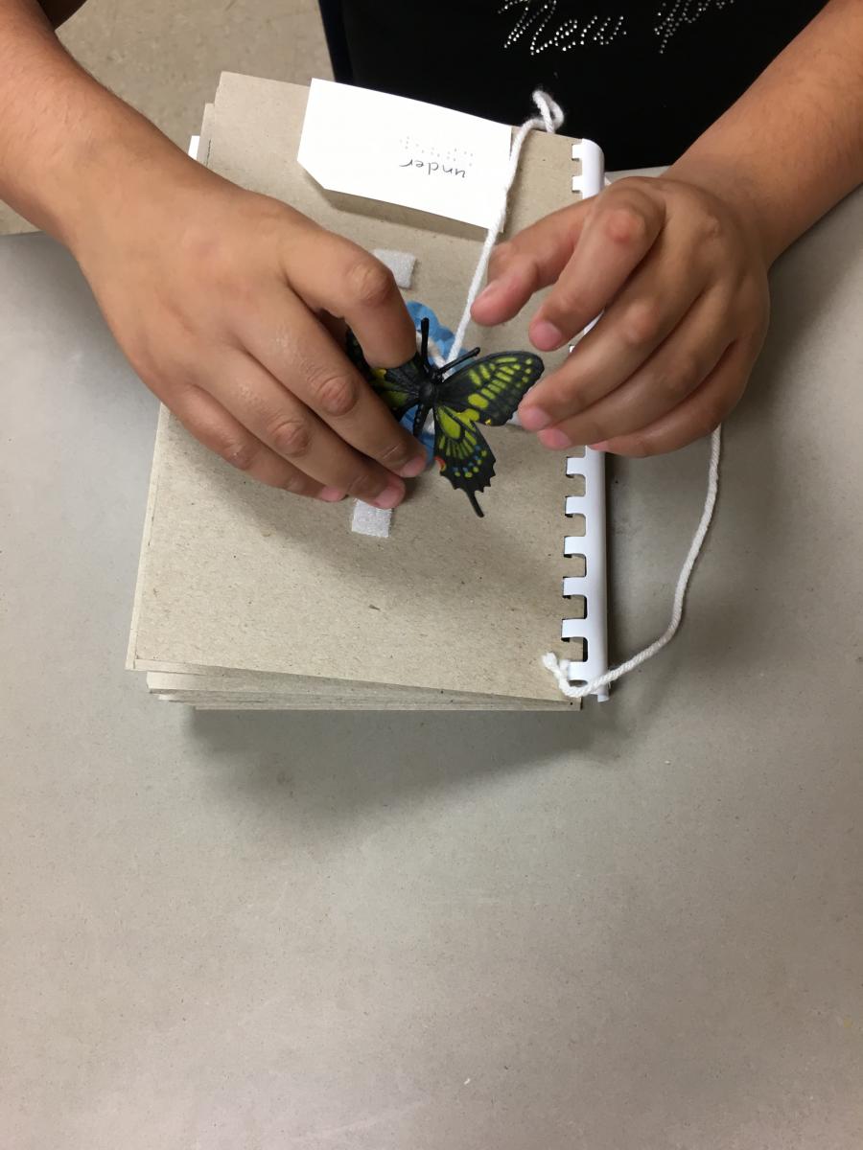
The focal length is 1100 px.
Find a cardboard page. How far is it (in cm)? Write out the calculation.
Position in the image: (312, 553)
Endpoints: (303, 88), (367, 682)
Apparent size = √((367 - 303)² + (682 - 88)²) = 597 px
True size ≈ 21.6 cm
Depth = focal length · true size / apparent size = 1100 · 21.6 / 597 = 39.8 cm
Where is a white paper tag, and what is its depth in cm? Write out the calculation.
Position in the image: (405, 150)
Endpoints: (304, 123), (504, 180)
Apparent size = √((504 - 304)² + (180 - 123)²) = 208 px
True size ≈ 8.1 cm
Depth = focal length · true size / apparent size = 1100 · 8.1 / 208 = 42.8 cm
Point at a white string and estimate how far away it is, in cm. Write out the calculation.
Position in the image: (550, 659)
Endpoints: (536, 93), (646, 659)
Apparent size = √((646 - 536)² + (659 - 93)²) = 577 px
True size ≈ 22.5 cm
Depth = focal length · true size / apparent size = 1100 · 22.5 / 577 = 42.9 cm
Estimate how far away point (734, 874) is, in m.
0.411
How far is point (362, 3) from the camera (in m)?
0.485
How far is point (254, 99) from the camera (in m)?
0.440
